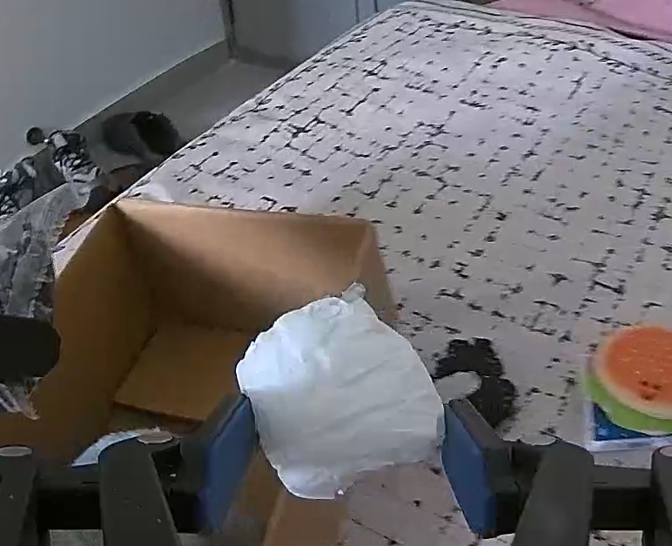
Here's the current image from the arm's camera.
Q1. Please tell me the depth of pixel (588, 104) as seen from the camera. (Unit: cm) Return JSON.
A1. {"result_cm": 54.4}

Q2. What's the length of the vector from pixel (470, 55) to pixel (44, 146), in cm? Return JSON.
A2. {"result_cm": 110.3}

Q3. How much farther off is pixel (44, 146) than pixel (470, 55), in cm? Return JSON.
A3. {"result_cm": 75.1}

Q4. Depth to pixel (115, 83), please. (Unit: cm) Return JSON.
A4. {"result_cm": 151.6}

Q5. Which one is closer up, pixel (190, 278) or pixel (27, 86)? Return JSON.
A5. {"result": "pixel (190, 278)"}

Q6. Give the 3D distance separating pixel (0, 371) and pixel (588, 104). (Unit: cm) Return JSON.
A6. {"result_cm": 53.2}

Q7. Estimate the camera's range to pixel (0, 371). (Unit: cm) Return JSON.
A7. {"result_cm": 15.7}

